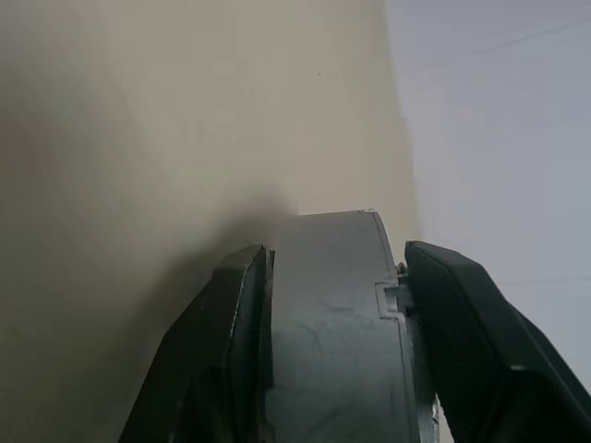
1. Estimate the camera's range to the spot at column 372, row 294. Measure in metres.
Looks like 0.075 metres.
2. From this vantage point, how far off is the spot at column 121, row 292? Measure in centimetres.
I'd estimate 8.0 centimetres.
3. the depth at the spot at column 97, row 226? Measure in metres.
0.078 metres.
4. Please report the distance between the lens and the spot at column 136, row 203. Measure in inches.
Maybe 3.4 inches.
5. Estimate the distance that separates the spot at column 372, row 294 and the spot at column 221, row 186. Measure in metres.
~0.063 metres
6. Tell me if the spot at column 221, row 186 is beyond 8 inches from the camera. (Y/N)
N
